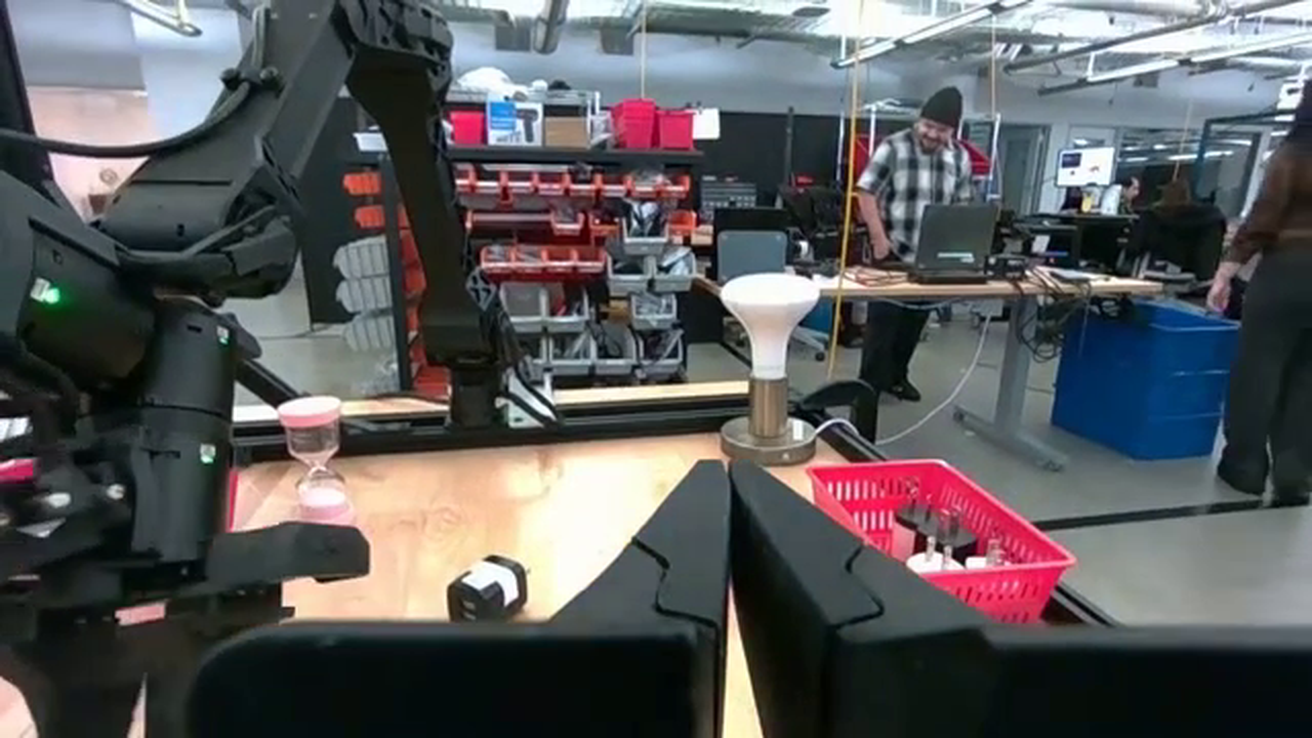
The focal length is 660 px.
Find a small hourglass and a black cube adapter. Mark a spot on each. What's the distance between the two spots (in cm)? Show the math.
Small hourglass: at (308, 413), depth ≈ 49.2 cm
Black cube adapter: at (488, 591), depth ≈ 39.2 cm
Gap across the image ≈ 18.9 cm
Depth gap = 49.2 − 39.2 = 10.0 cm
Total distance = √(gap across the image² + depth gap²) = √(18.9² + 10.0²) = 21.4 cm
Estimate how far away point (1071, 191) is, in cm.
474.9
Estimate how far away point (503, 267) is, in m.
2.239
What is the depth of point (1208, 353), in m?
2.639
